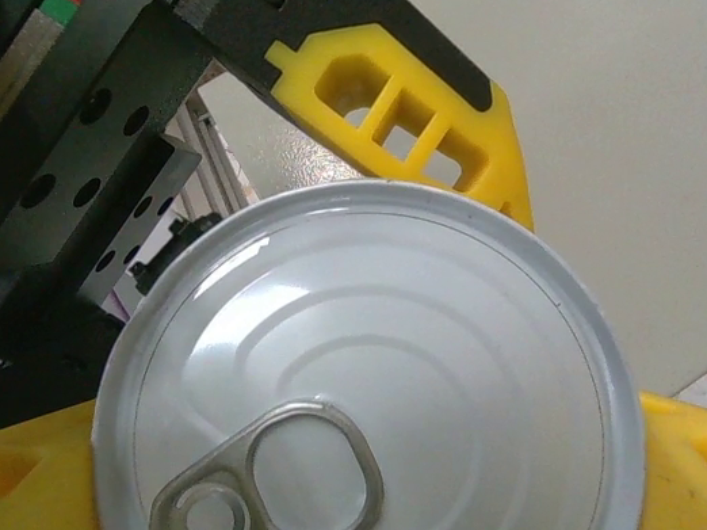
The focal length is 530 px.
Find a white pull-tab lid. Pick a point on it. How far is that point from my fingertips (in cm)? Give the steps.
Where the fingertips would meet: at (365, 414), depth ~ 9.3 cm
White pull-tab lid: at (396, 304), depth ~ 7.1 cm
Ahead = object depth - fingertip depth = 7.1 - 9.3 = -2.2 cm
Right of the fingertips ~ 0.4 cm
Down from the fingertips ~ -2.3 cm
Straight-line distance = sqrt(ahead**2 + right**2 + down**2) = sqrt((-2.2)**2 + 0.4**2 + (-2.3)**2) = 3.2 cm
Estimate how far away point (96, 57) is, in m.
0.080
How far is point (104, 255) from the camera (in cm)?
12.3
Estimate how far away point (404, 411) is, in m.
0.067
